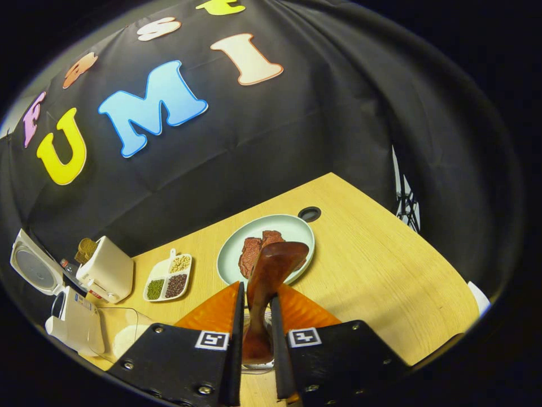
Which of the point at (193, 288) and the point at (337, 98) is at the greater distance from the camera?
The point at (337, 98).
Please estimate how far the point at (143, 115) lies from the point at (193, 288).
Roughly 23.8 in.
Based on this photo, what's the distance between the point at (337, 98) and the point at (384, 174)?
Roughly 13.5 in.
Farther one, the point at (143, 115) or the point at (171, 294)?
The point at (143, 115).
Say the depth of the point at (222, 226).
Roughly 19.1 in.
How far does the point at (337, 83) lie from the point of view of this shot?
Roughly 17.6 in.
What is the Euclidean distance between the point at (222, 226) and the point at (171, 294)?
Roughly 9.8 in.
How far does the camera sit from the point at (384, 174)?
Roughly 22.0 in.
